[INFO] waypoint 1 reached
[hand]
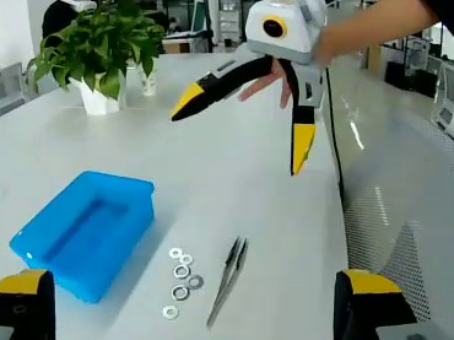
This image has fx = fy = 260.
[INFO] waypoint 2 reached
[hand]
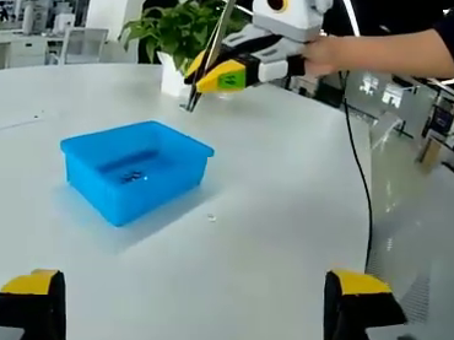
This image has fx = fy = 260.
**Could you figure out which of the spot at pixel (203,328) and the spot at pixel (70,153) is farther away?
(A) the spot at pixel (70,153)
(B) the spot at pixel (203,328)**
A

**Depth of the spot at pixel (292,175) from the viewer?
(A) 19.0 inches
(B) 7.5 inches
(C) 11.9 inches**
A

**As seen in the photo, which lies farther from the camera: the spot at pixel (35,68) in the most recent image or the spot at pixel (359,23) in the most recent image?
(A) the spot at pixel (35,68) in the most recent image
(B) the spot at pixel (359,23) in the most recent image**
B

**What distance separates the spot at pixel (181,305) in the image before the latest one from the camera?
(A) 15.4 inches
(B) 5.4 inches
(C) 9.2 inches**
C

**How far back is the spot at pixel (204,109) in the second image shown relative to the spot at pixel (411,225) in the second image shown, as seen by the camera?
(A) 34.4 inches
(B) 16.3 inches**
B

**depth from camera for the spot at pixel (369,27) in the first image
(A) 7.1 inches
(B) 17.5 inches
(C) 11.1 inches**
C

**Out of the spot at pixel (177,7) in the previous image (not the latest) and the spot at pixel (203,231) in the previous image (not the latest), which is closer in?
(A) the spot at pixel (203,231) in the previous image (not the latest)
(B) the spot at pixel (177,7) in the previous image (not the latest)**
A

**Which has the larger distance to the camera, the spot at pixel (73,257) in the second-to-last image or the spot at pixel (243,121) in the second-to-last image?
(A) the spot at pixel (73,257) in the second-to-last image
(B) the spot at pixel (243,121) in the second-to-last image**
B

